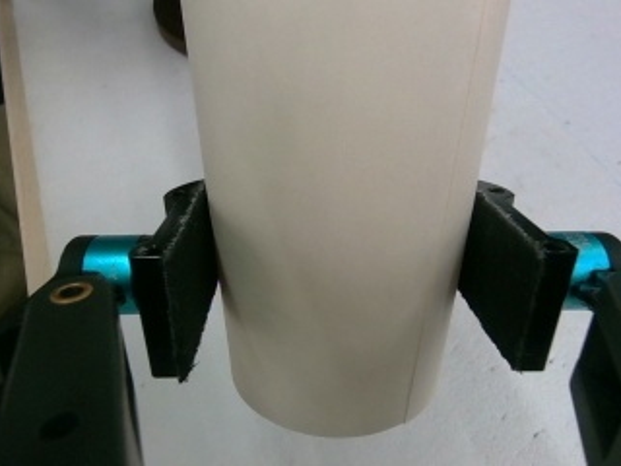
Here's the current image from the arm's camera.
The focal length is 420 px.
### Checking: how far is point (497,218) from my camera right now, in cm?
8.7 centimetres, roughly.

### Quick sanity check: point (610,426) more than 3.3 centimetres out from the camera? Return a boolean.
True

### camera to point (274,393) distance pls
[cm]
9.8 centimetres.

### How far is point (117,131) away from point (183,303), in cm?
Around 19.4 centimetres.

